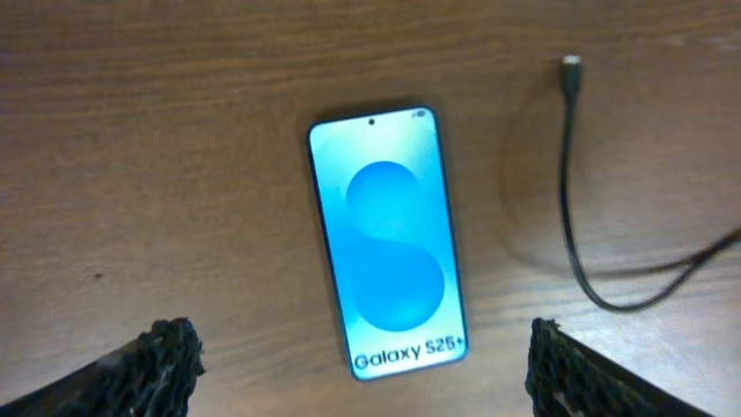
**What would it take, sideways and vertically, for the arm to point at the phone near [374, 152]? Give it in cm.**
0.2 cm right, 0.7 cm up.

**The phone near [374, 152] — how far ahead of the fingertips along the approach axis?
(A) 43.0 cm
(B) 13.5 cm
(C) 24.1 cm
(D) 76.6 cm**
B

